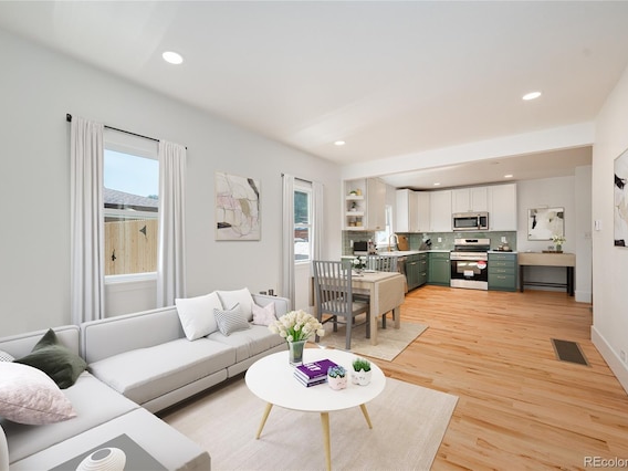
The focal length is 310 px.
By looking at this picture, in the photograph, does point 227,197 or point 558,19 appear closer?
point 558,19

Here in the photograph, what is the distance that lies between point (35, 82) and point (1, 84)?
0.20m

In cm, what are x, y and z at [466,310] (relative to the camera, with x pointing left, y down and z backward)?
(-271, 134, -564)

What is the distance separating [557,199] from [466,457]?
24.3ft

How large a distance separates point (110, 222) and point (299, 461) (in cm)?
241

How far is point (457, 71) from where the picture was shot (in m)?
2.65

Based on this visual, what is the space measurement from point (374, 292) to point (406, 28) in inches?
108

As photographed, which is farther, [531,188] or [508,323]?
[531,188]

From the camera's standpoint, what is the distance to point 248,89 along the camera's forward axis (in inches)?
114

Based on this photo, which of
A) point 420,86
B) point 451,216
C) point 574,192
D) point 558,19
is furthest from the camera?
point 451,216

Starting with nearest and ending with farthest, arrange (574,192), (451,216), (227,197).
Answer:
(227,197)
(574,192)
(451,216)

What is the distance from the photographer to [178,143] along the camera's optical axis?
10.4 ft

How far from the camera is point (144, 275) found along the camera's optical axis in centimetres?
290

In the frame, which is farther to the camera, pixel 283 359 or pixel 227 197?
pixel 227 197

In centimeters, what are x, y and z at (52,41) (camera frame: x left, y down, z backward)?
(193, -143, -218)

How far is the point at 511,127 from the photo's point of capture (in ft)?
13.0

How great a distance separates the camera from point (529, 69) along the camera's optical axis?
264cm

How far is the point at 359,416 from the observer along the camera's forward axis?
2297mm

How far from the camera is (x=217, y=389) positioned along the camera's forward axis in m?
2.64

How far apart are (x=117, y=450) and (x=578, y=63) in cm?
390

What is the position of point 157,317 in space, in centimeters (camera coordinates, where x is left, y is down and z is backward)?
(138, 73, -265)

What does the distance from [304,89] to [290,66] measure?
39 centimetres

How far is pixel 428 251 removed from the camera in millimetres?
8338
